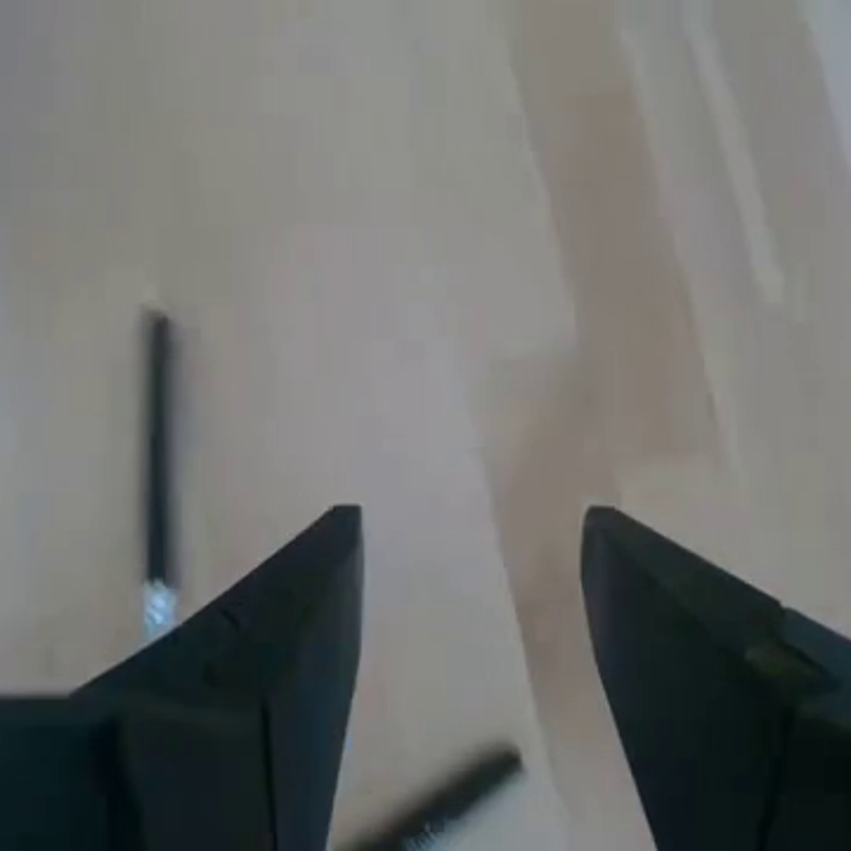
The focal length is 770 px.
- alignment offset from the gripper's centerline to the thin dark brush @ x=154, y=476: 3.5 inches to the left and 1.6 inches down
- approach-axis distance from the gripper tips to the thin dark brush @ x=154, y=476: 4.6 inches
